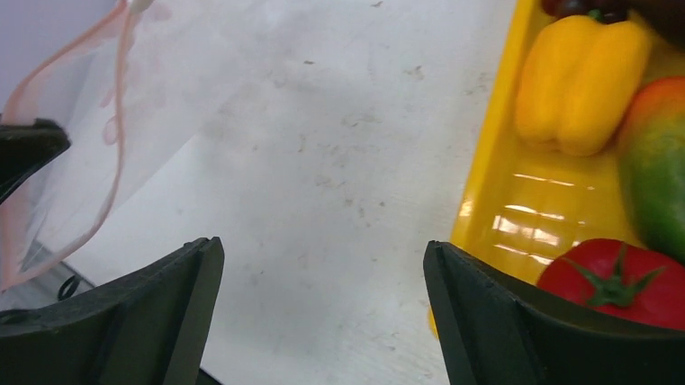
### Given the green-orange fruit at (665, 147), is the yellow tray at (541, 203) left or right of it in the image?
left

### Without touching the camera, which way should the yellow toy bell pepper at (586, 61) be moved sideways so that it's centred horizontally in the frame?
left

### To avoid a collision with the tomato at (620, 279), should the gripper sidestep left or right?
left

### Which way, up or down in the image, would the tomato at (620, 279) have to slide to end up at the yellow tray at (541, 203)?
up

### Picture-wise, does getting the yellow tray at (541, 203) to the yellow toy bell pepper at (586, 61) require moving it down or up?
up

